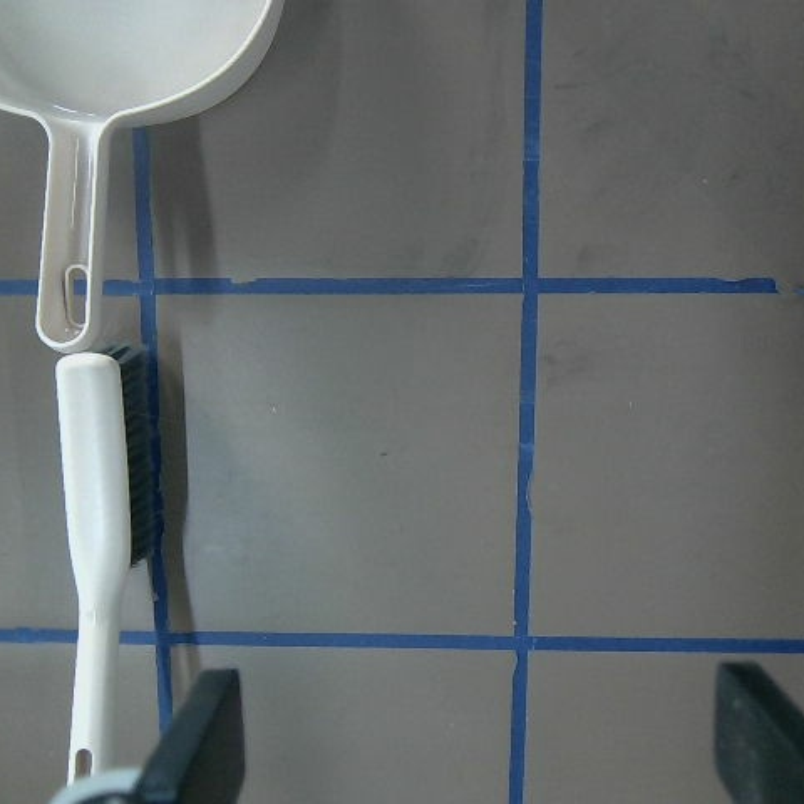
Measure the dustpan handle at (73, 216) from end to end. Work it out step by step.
Actual size ≈ 13.2 cm
Endpoints: (67, 352), (78, 123)
Size in pixels = √((78 - 67)² + (352 - 123)²) = 229 px
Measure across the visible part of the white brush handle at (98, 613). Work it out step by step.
Actual size ≈ 24.6 cm
Endpoints: (90, 353), (103, 769)
Size in pixels = √((103 - 90)² + (769 - 353)²) = 416 px
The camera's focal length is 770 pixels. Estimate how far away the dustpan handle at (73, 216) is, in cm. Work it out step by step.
Depth = focal length × actual size / size in pixels = 770 × 13.2 / 229 = 44.4 cm
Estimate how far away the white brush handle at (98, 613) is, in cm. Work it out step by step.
Depth = focal length × actual size / size in pixels = 770 × 24.6 / 416 = 45.5 cm
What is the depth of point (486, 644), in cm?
52.4
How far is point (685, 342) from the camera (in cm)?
48.9
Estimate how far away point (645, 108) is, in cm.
46.9
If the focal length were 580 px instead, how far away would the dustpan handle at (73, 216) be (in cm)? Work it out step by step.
Depth = focal length × actual size / size in pixels = 580 × 13.2 / 229 = 33.4 cm
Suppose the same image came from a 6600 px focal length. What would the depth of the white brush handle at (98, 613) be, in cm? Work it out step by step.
Depth = focal length × actual size / size in pixels = 6600 × 24.6 / 416 = 390.3 cm
